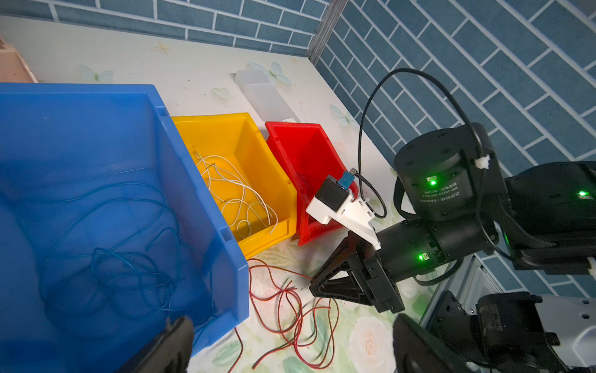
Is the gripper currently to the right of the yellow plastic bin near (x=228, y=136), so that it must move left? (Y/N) Y.
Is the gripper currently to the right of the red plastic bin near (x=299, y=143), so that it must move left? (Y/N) N.
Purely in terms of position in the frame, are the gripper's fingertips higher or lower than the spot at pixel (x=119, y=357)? Higher.
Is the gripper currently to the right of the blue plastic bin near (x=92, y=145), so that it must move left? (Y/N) Y.
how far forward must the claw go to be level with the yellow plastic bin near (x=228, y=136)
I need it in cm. About 25.7 cm.
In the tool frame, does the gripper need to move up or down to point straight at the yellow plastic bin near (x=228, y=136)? Up.
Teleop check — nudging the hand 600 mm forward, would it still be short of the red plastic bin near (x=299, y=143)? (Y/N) N.
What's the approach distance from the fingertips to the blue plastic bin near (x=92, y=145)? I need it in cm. About 15.5 cm.
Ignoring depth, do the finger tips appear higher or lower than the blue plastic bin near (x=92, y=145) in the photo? Lower.
